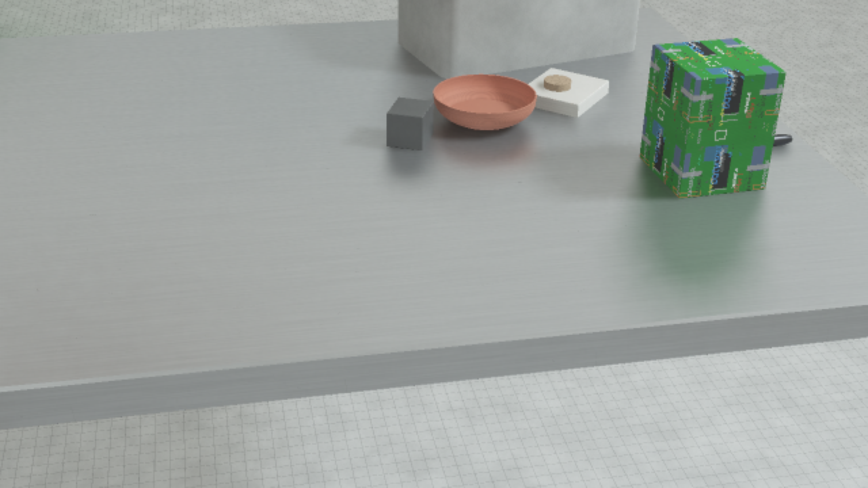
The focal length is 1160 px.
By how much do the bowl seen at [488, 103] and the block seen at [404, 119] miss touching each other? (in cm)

0.9cm

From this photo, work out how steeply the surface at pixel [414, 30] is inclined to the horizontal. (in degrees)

90°

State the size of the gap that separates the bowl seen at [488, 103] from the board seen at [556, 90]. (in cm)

0.9cm

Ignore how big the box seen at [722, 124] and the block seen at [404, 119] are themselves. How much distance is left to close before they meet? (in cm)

17.1cm

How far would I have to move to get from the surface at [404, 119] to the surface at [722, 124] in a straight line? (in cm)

24.8cm

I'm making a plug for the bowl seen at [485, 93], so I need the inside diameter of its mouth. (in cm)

8.5cm

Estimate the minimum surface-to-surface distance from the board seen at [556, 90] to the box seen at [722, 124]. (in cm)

9.0cm

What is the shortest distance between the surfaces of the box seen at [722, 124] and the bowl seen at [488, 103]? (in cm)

9.8cm

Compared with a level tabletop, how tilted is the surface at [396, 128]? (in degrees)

90°

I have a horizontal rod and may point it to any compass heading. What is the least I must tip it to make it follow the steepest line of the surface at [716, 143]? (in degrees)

90°

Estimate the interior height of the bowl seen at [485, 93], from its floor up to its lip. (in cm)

1.9cm

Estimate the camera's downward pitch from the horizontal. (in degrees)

30°

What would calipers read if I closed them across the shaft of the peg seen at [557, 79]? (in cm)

2.4cm

